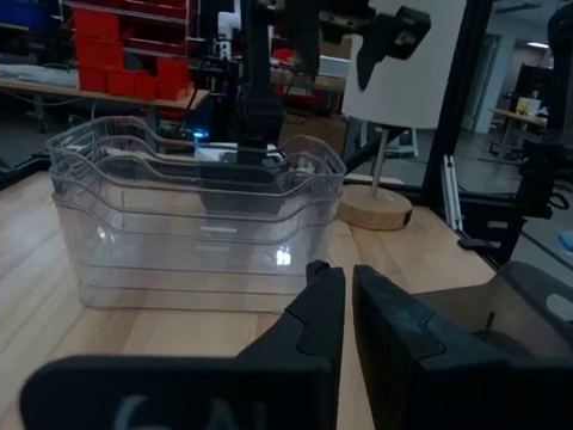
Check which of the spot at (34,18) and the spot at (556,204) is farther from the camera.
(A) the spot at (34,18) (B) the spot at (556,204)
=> A
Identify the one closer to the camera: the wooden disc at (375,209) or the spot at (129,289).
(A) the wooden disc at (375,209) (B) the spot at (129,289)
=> B
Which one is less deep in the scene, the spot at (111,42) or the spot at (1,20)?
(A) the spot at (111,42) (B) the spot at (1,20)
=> A
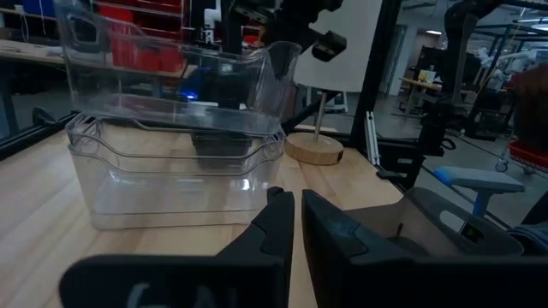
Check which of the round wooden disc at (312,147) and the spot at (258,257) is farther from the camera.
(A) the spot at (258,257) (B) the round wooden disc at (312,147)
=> B
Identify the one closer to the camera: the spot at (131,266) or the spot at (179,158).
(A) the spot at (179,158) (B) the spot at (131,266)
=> B
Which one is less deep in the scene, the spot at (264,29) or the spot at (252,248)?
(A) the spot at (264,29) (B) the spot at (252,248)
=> B
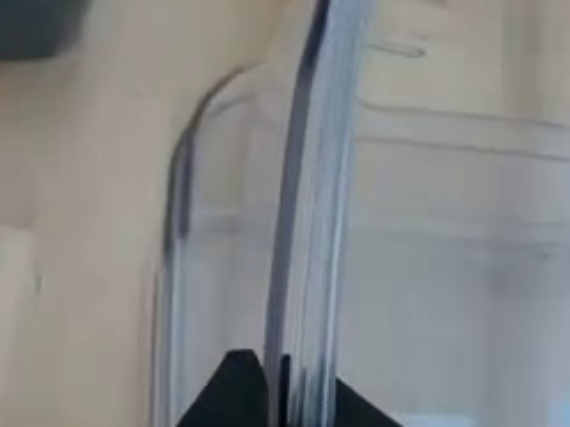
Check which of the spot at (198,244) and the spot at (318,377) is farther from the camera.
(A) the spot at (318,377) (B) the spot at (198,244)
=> B
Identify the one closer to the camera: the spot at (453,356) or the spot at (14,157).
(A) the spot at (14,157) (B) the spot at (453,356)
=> A
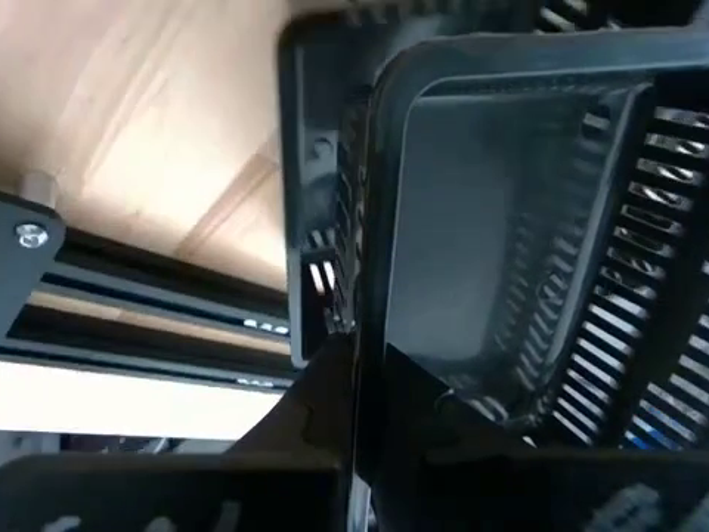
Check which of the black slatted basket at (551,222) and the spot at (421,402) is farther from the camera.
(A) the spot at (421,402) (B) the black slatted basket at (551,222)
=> B
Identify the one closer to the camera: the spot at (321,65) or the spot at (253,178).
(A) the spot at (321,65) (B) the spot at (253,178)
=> A
